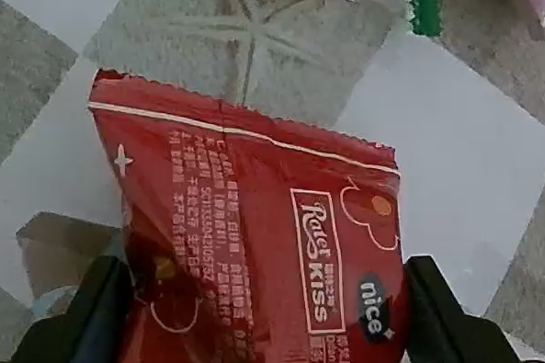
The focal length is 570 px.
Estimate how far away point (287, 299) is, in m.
0.093
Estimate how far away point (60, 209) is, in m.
0.131
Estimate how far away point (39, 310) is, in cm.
12.5
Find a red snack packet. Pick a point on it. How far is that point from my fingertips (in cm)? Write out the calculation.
Where the fingertips would meet: pixel (257, 271), depth ~ 13.1 cm
Red snack packet: pixel (268, 315), depth ~ 9.1 cm
Ahead = object depth - fingertip depth = 9.1 - 13.1 = -4.0 cm
Right of the fingertips ~ 0.2 cm
Down from the fingertips ~ -0.3 cm
Distance = sqrt(ahead**2 + right**2 + down**2) = sqrt((-4.0)**2 + 0.2**2 + (-0.3)**2) = 4.0 cm
